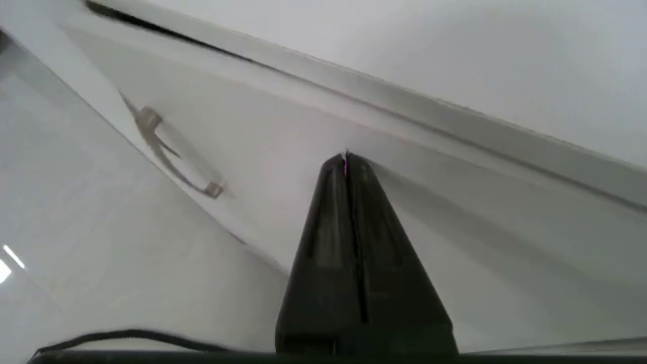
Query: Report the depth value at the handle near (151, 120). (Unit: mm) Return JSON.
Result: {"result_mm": 270}
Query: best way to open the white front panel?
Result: Grip the handle and pull gently.
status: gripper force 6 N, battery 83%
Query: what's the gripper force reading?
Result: The gripper force is 6 N.
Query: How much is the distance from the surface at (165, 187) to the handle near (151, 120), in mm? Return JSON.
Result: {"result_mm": 850}
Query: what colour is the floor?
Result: The floor is a light grey.
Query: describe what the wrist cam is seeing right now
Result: The view is tilted, with black gripper fingers at the bottom centre pointing at a white drawer or cabinet front with a handle on it. A pale surface runs along the top right, and a shiny floor with a bright reflection is at the left. A dark cable curves in at the lower left.
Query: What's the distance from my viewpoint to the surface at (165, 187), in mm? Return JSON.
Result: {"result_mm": 1040}
